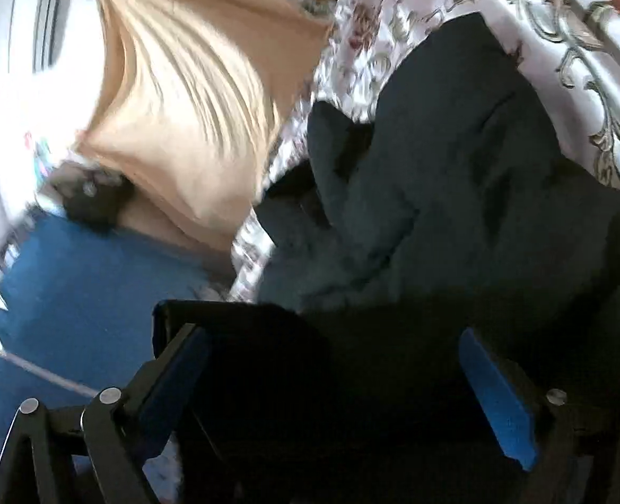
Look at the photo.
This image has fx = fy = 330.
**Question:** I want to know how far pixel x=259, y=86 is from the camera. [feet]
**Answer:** 3.6

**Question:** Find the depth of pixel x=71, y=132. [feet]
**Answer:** 5.0

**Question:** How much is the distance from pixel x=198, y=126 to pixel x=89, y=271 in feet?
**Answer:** 2.6

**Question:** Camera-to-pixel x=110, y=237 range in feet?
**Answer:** 4.4

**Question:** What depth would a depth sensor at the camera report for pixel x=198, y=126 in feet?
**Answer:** 4.3

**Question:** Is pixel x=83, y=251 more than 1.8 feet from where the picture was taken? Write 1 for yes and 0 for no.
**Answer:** 1

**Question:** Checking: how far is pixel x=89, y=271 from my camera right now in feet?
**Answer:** 3.8

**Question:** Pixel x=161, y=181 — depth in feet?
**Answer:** 4.9

